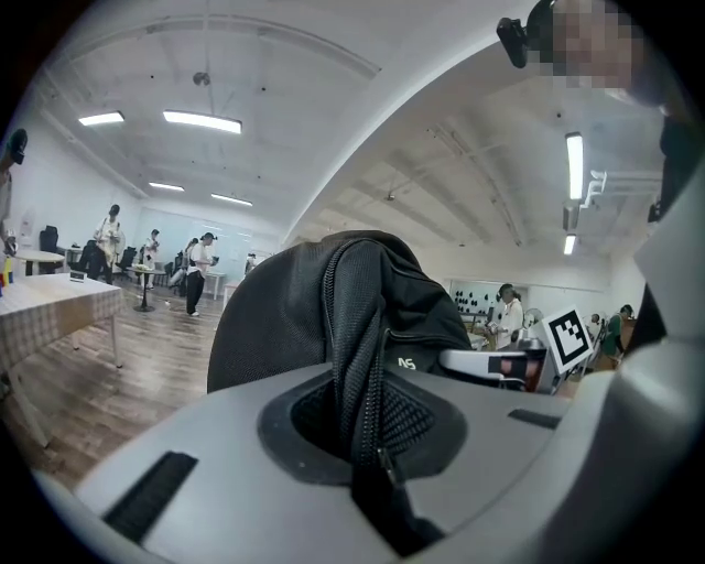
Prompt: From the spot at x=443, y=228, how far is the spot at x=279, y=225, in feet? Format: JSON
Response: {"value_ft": 19.2}

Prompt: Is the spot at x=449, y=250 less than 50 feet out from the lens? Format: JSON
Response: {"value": true}

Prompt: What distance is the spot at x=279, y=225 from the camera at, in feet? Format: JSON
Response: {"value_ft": 18.0}

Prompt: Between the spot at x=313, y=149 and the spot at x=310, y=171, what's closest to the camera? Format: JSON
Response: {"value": "spot at x=313, y=149"}

